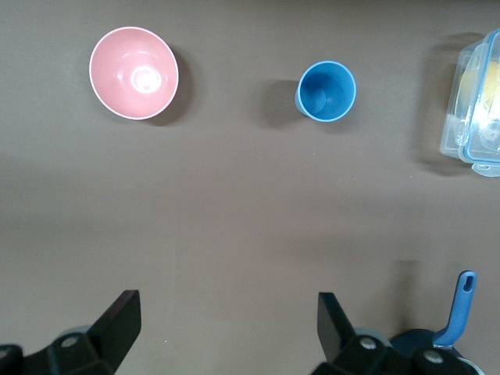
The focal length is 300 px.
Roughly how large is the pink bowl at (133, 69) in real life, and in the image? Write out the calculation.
Real size ≈ 13.4 cm
Edge pixels: (100, 40), (166, 106)
Size in the image = √((166 − 100)² + (106 − 40)²) = 93 px
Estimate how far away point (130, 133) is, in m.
0.529
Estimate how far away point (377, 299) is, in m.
0.608
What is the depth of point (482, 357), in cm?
64.2
